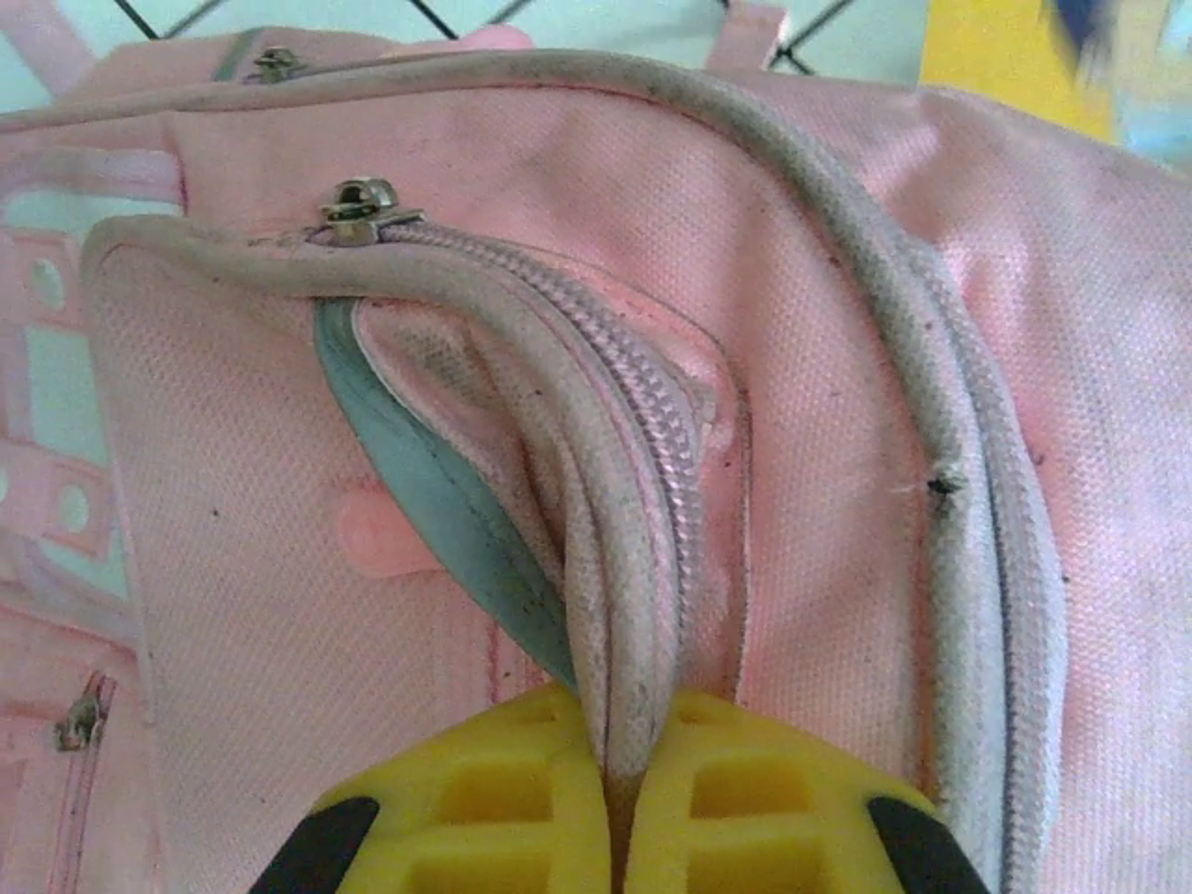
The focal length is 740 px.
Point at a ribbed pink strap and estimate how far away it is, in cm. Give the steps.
Location: (742, 51)
Edge pixels: (723, 30), (775, 50)
Size in pixels = √((775 − 723)² + (50 − 30)²) = 56 px
Real size ≈ 2.5 cm
Distance = focal length × real size / size in pixels = 740 × 2.5 / 56 = 33.0 cm
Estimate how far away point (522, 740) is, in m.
0.075
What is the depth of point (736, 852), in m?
0.059
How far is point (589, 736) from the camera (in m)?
0.075
